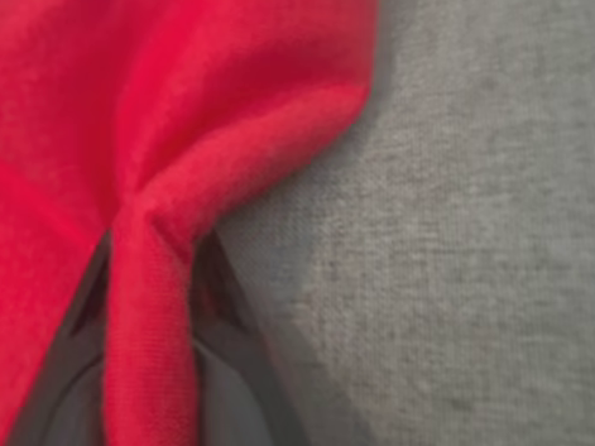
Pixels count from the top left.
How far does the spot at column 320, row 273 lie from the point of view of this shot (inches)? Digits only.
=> 4.2
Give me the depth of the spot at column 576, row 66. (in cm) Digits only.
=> 10.1
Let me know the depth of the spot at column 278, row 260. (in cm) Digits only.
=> 10.7
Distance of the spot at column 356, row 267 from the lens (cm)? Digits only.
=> 10.4
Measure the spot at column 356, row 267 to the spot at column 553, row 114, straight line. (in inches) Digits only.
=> 1.4
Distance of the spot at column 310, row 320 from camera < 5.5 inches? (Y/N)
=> Y
